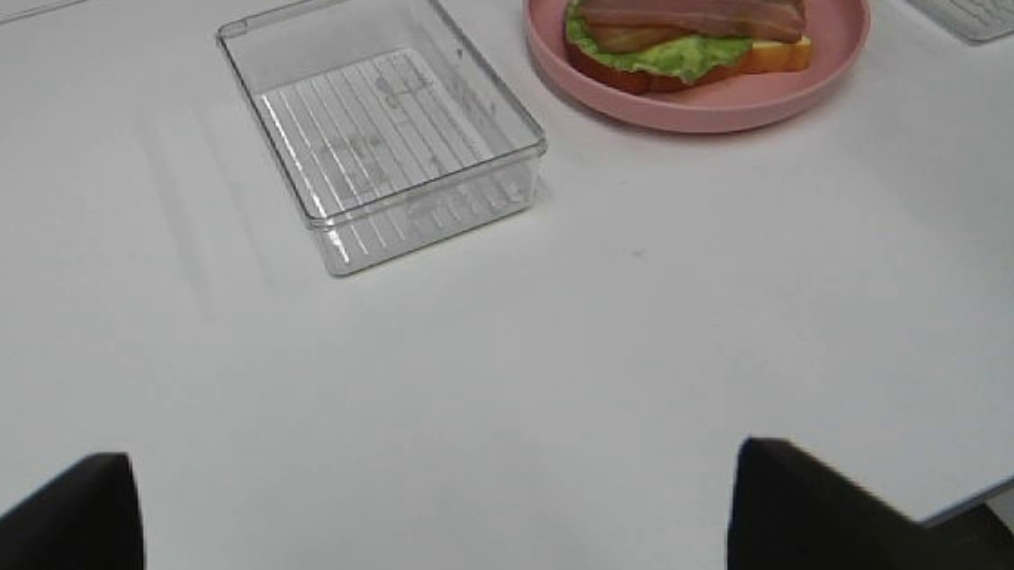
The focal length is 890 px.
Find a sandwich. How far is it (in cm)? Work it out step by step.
Pixel: (670, 22)
Endpoints: (564, 38), (803, 7)
Span in pixels = √((803 - 564)² + (38 - 7)²) = 241 px
True span ≈ 14.7 cm
Distance = focal length · true span / span in pixels = 890 · 14.7 / 241 = 54.3 cm
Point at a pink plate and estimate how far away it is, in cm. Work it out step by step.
Pixel: (742, 102)
Endpoints: (526, 23), (869, 23)
Span in pixels = 869 - 526 = 343 px
True span ≈ 20.5 cm
Distance = focal length · true span / span in pixels = 890 · 20.5 / 343 = 53.2 cm
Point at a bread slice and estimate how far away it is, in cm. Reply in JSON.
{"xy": [770, 57], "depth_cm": 54.7}
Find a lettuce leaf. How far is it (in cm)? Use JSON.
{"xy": [690, 57], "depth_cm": 53.5}
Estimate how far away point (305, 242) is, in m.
0.496
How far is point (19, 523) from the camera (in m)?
0.096
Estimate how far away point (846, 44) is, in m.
0.544
